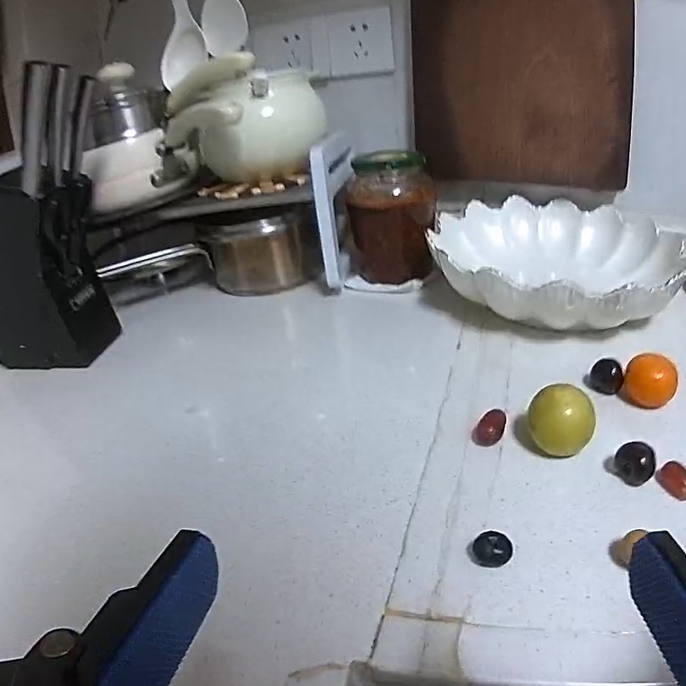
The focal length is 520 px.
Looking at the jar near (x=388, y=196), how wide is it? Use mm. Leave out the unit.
96
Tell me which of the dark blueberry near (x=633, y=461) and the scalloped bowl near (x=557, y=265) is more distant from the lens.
scalloped bowl
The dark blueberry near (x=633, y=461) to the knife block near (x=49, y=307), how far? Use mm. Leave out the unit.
557
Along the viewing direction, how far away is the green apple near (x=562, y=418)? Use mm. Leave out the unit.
328
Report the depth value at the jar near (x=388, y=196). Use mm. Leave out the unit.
527
